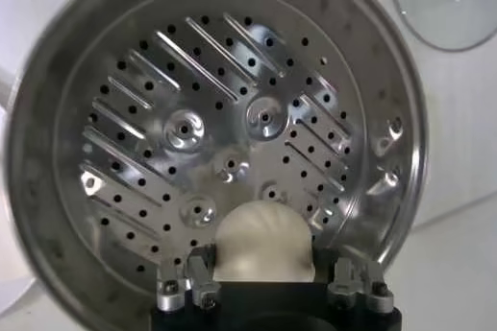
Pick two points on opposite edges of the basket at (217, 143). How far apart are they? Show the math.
True span: about 29.6 cm
Edge pixels: (7, 175), (423, 175)
Span in pixels = 423 - 7 = 416 px
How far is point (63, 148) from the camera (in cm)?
24.3
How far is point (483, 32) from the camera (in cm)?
52.0
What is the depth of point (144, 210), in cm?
27.9
